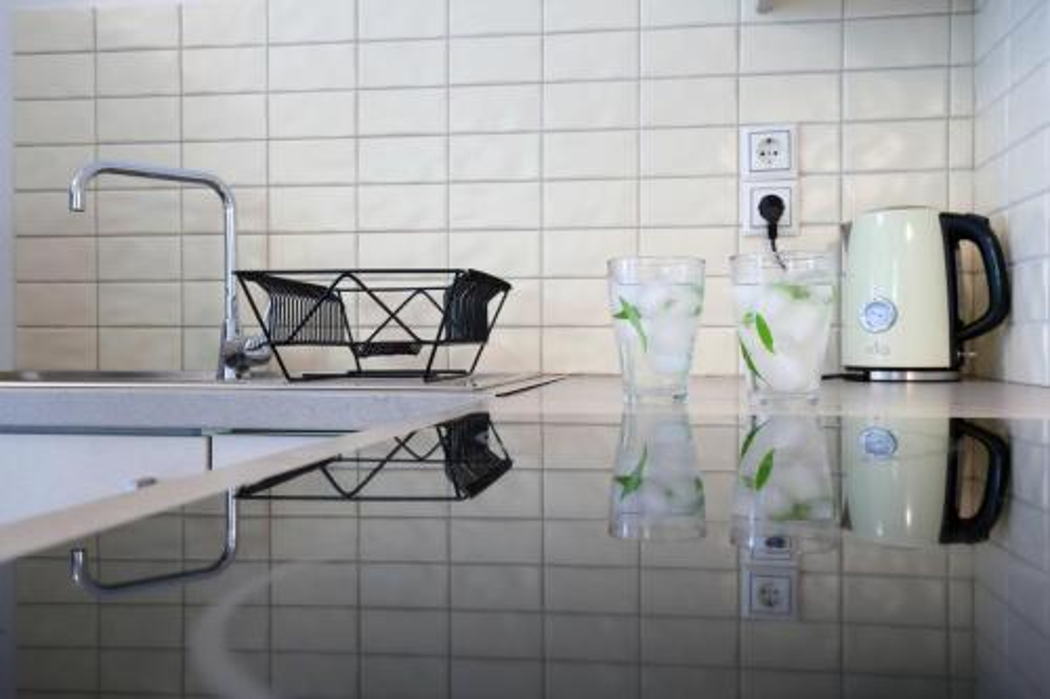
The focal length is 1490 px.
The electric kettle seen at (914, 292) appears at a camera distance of 183 cm.
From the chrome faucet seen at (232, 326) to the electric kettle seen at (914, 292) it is 91 cm.
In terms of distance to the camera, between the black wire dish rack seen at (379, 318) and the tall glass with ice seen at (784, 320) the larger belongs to the black wire dish rack.
